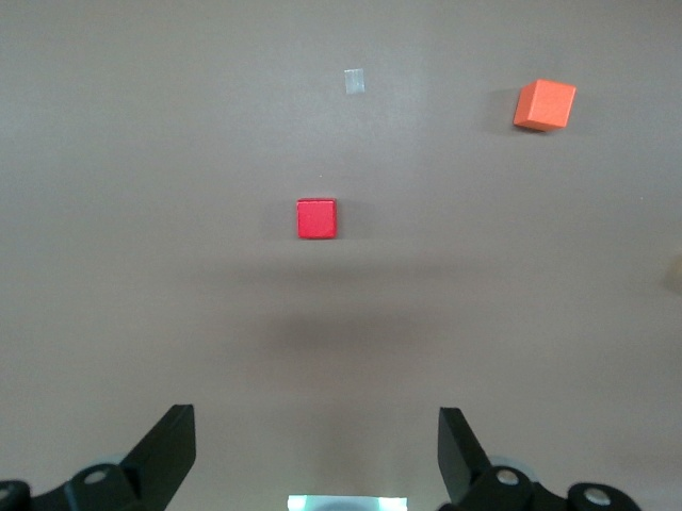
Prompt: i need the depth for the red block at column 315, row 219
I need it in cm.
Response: 53.4 cm

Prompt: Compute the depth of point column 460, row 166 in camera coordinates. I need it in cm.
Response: 56.5 cm

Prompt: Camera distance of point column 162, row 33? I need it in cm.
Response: 52.8 cm

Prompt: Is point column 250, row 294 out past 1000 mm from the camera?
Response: no

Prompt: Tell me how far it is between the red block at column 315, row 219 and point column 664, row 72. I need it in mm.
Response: 497 mm

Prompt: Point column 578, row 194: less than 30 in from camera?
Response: yes

